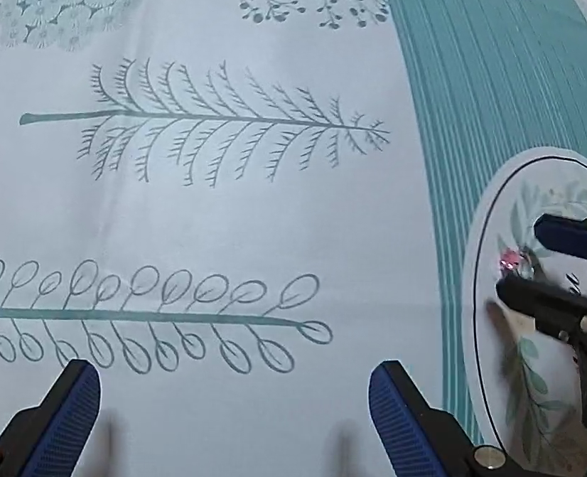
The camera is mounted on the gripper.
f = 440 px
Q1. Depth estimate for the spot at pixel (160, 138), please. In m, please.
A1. 0.170 m.

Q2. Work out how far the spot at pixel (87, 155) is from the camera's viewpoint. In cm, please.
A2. 16.1 cm.

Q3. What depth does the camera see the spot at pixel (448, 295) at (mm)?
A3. 179 mm.

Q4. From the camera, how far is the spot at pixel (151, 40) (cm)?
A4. 18.5 cm.

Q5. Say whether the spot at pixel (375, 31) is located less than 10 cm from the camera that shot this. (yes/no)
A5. No.

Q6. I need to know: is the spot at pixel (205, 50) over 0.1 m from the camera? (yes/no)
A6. Yes.

